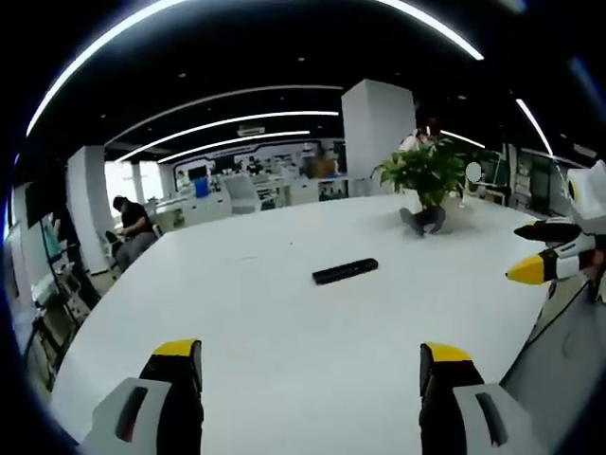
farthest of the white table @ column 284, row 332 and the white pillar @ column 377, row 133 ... The white pillar
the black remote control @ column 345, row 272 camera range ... 41.6 cm
